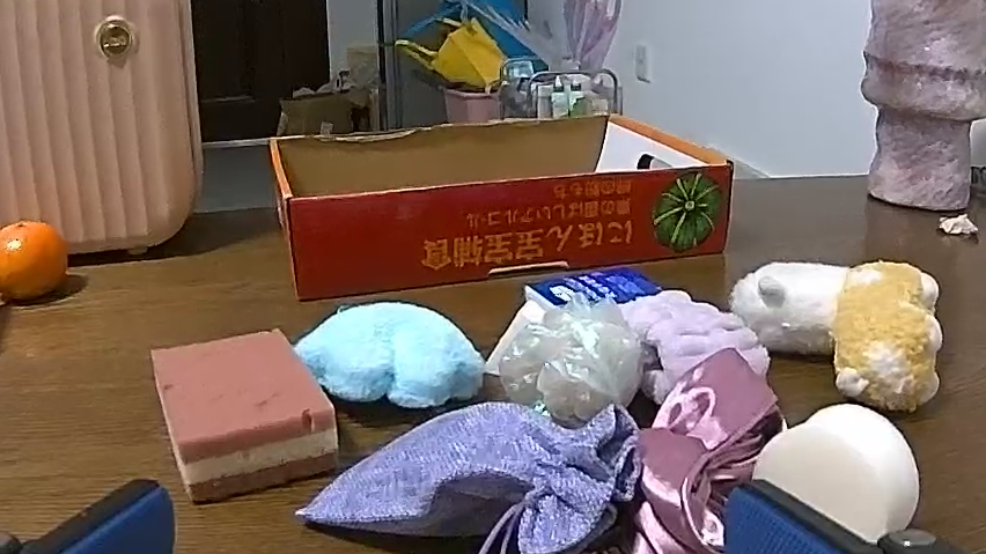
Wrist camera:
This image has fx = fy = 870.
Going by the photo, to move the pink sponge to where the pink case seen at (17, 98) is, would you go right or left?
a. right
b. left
b
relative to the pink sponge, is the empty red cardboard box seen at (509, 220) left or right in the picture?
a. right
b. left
a
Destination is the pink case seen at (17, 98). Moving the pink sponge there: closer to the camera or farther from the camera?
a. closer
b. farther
b
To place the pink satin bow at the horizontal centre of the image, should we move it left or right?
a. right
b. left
b
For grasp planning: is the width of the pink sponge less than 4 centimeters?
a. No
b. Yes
a
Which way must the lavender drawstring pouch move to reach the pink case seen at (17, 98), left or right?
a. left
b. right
a
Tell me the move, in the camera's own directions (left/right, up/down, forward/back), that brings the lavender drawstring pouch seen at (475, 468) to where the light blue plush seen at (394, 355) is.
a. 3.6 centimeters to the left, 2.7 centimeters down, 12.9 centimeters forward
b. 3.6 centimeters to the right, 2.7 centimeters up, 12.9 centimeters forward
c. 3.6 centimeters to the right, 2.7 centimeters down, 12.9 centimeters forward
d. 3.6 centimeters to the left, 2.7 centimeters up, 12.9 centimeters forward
d
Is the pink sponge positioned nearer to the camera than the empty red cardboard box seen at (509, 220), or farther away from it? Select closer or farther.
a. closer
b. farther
a
